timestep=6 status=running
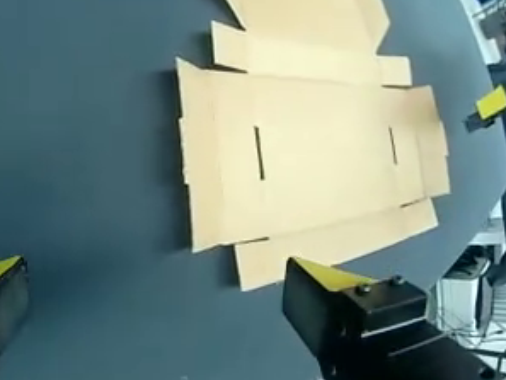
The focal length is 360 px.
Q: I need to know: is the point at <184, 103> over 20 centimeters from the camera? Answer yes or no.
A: yes
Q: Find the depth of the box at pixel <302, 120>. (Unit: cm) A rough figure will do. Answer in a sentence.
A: The box at pixel <302, 120> lies at roughly 33 centimeters from the camera.
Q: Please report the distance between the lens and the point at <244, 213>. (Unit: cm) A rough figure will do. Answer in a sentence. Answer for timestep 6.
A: The camera sees the point at <244, 213> at a depth of 29 centimeters.
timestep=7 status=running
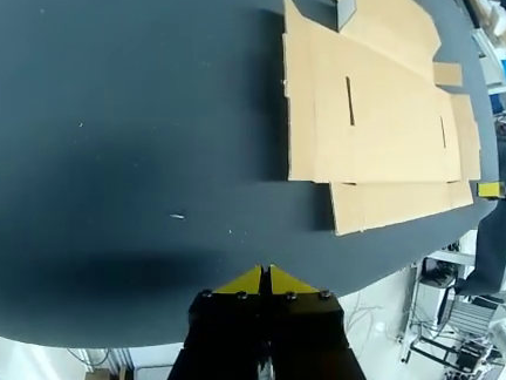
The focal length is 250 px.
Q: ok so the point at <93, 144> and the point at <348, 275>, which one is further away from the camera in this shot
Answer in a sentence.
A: When the point at <93, 144> and the point at <348, 275> are compared by camera distance, the farther is the point at <348, 275>.
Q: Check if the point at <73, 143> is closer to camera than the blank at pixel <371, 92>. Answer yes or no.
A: yes
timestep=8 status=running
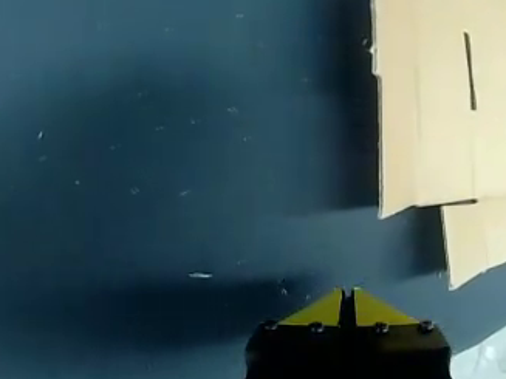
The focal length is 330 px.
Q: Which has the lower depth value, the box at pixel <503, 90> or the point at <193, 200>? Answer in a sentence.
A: Between the point at <193, 200> and the box at pixel <503, 90>, the nearer to the camera turns out to be the point at <193, 200>.
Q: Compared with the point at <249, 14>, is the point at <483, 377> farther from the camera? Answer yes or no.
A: yes
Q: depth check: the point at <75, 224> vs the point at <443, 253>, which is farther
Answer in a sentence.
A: Between the point at <443, 253> and the point at <75, 224>, the one that lies farther from the camera is the point at <443, 253>.
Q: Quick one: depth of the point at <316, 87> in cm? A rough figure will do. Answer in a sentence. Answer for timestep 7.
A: The camera sees the point at <316, 87> at a depth of 17 centimeters.
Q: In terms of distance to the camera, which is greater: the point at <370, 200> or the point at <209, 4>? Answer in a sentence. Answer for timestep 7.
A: Comparing the point at <209, 4> and the point at <370, 200>, the more distant object is the point at <370, 200>.
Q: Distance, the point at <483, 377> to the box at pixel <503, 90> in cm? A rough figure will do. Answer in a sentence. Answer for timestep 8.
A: A straight line from the point at <483, 377> to the box at pixel <503, 90> would be 176 centimeters long.
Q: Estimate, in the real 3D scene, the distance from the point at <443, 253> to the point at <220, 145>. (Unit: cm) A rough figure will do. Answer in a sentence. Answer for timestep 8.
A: Between the point at <443, 253> and the point at <220, 145>, the distance is 11 centimeters.
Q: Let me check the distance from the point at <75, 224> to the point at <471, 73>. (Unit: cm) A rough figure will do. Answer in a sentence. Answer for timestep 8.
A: The straight-line distance between the point at <75, 224> and the point at <471, 73> is 19 centimeters.
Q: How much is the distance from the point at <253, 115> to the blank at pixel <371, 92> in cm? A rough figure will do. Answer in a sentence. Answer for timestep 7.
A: The Euclidean distance from the point at <253, 115> to the blank at pixel <371, 92> measures 13 centimeters.
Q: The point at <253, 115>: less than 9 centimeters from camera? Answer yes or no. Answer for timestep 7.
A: no
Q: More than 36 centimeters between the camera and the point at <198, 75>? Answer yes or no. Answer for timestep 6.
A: no
